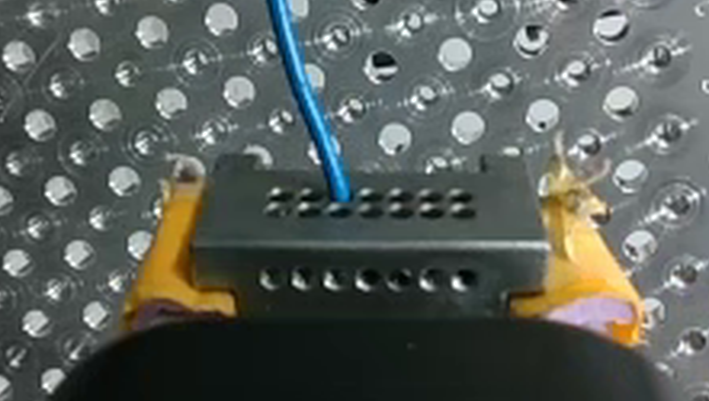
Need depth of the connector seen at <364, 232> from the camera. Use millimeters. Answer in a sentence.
The connector seen at <364, 232> has a depth from the camera of 115 millimeters.
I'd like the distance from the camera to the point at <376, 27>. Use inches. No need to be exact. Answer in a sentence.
The point at <376, 27> has a depth from the camera of 10 inches.
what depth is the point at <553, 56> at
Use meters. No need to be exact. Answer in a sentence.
The point at <553, 56> is at a depth of 0.25 meters.
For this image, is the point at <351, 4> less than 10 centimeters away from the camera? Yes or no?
no
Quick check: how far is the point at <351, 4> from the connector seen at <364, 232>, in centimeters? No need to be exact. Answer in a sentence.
Going straight from the point at <351, 4> to the connector seen at <364, 232> covers 15 centimeters.
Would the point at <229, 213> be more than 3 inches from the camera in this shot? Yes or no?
yes
